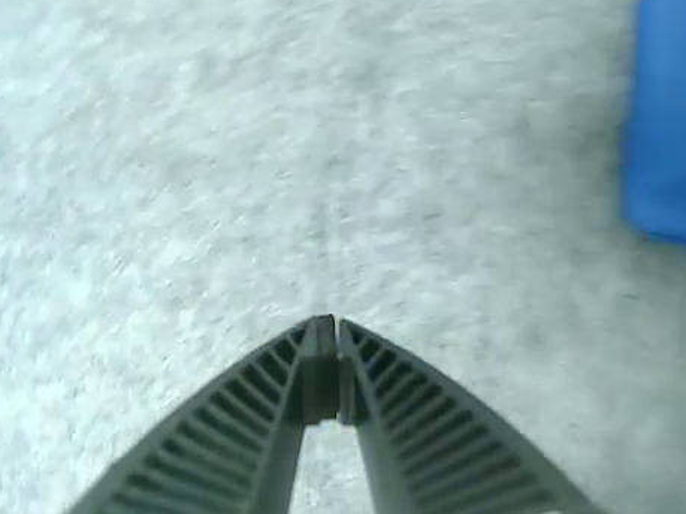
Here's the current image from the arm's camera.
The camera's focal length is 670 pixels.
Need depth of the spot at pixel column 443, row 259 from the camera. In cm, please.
27.2 centimetres
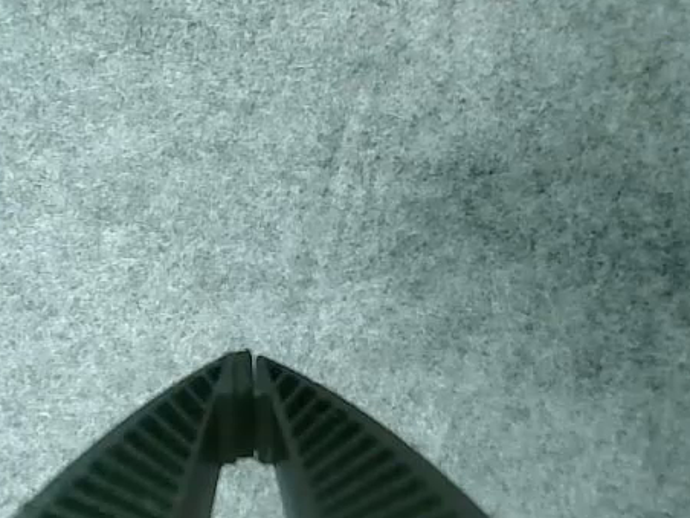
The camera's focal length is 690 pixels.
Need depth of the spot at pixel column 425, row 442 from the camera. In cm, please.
20.6 centimetres
